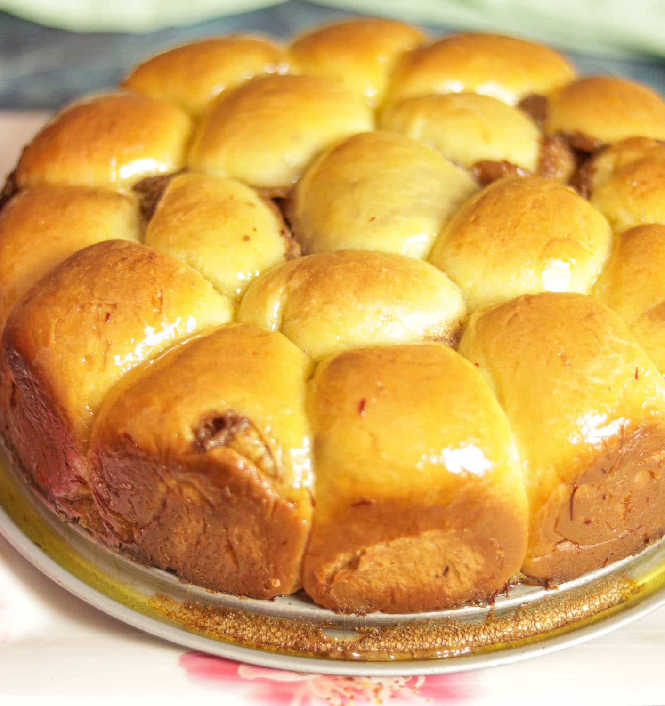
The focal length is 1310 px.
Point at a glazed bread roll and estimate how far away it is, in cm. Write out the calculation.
Pixel: (211, 461)
Endpoints: (211, 332), (213, 589)
Apparent size = √((213 - 211)² + (589 - 332)²) = 257 px
True size ≈ 6.3 cm
Distance from the camera = focal length · true size / apparent size = 1310 · 6.3 / 257 = 32.1 cm
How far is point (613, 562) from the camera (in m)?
0.35
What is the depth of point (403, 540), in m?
0.32
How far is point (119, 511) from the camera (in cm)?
34.2
